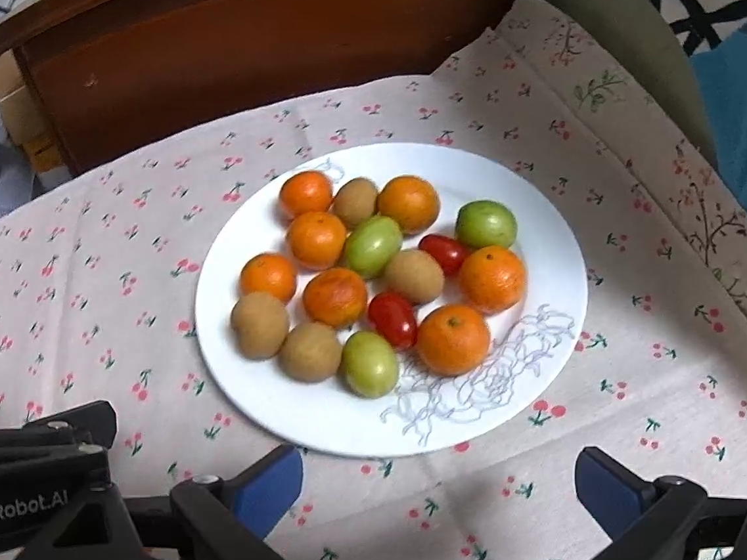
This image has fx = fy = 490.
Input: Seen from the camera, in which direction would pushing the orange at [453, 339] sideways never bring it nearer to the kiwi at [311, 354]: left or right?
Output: right
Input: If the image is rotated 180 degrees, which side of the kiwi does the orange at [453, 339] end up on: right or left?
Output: left
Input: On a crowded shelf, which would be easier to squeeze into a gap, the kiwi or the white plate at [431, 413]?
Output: the kiwi
